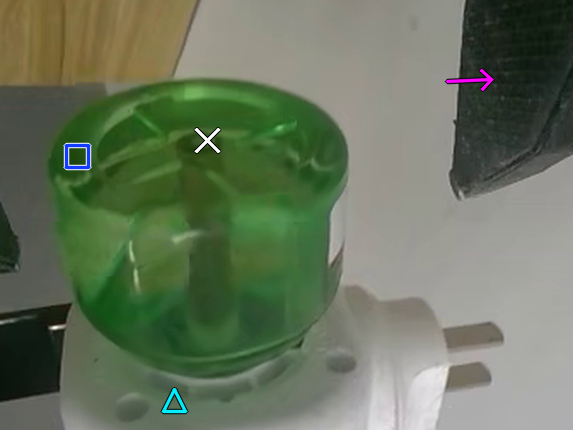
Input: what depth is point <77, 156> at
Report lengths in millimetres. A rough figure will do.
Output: 96 mm
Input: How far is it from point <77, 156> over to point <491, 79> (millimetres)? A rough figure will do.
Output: 57 mm
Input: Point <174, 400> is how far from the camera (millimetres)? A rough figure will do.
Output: 98 mm
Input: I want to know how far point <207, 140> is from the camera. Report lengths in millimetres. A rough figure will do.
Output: 98 mm
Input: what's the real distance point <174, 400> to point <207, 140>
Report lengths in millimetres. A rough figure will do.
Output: 38 mm
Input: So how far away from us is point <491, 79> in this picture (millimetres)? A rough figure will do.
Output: 84 mm
